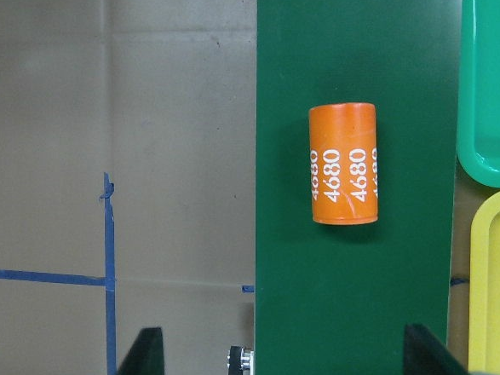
1. How far is the yellow tray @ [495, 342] laterally from where the fingertips are, in mm?
211 right
2. From the wrist camera's point of view, how high or low is the yellow tray relative to the gripper's aim, in mm?
98 down
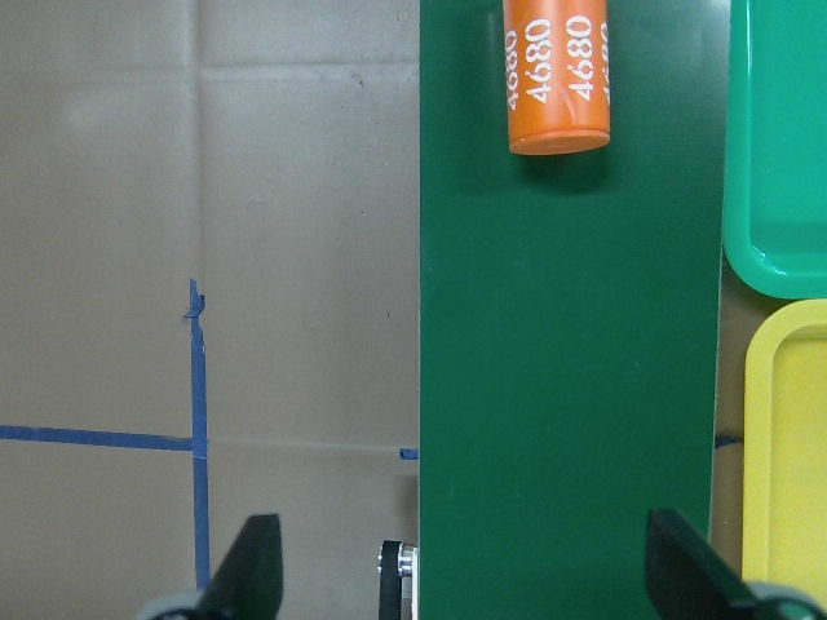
3. How far is the yellow tray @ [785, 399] laterally from where the fingertips are, in mm?
208 right
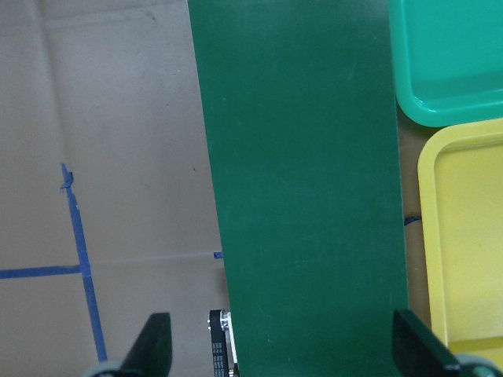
4. How far is the yellow tray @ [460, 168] laterally from where the fingertips are, in mm?
187 right
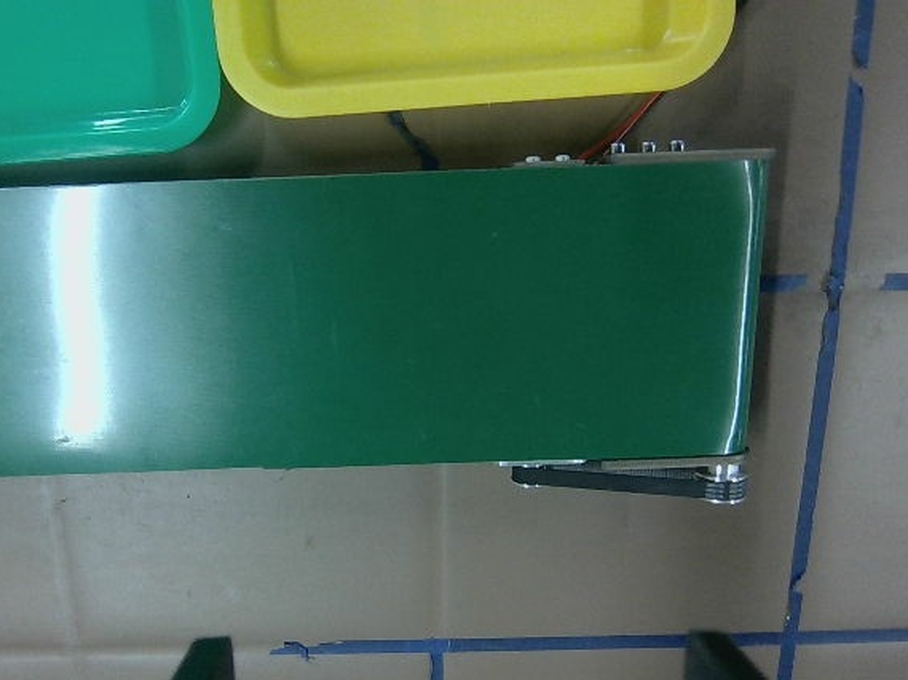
5. How far is the yellow tray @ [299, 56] laterally from where the fingertips are, in mm?
68 left
